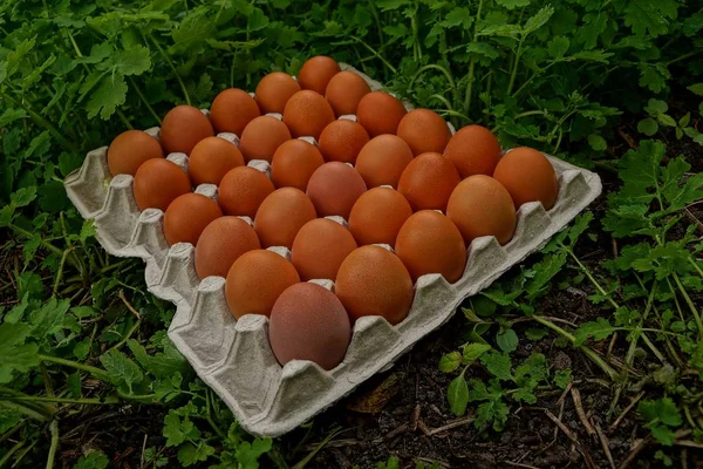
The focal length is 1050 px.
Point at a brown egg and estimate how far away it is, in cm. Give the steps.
Location: (309, 326)
Edge pixels: (278, 299), (343, 357)
Size in the image = sqrt((343 - 278)**2 + (357 - 299)**2) = 87 px
True size ~ 4.7 cm
Distance = focal length * true size / size in the image = 1050 * 4.7 / 87 = 56.7 cm
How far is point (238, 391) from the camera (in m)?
0.573
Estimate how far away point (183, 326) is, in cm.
61.2
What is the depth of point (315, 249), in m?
0.611
